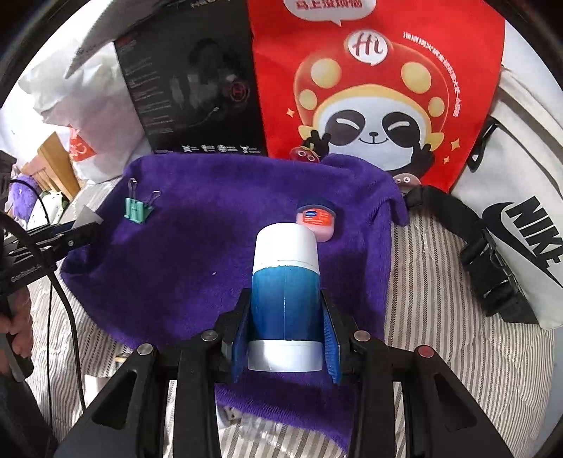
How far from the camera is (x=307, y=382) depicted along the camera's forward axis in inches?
5.02

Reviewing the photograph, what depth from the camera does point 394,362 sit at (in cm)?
6.4

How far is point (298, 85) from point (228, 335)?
0.20 metres

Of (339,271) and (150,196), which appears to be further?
(150,196)

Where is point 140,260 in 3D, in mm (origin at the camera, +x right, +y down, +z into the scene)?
(-156, 23, 193)

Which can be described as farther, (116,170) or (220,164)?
(116,170)

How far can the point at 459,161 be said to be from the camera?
16.5 centimetres

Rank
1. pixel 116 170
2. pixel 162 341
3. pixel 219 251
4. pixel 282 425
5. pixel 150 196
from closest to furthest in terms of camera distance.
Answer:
pixel 282 425, pixel 162 341, pixel 219 251, pixel 150 196, pixel 116 170

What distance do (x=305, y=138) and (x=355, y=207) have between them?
8.7cm

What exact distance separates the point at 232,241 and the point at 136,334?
0.13 metres

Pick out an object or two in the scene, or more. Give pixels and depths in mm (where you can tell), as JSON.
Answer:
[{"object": "binder clip", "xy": [136, 208], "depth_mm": 216}, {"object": "black strap", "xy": [474, 246]}, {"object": "white cap", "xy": [286, 246], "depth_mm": 107}, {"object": "white Nike bag", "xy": [520, 211]}, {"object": "striped bedding", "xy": [439, 317], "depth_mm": 146}, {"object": "blue lid", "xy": [316, 203], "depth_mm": 190}]

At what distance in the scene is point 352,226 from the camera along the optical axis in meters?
0.20

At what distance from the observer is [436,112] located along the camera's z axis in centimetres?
13.5

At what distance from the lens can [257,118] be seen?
21.9 centimetres

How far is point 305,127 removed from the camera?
0.639 ft

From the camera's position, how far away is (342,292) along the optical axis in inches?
6.44

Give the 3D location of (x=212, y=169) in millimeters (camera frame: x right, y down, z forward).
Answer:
(-86, -81, 232)

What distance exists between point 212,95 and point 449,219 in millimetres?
303
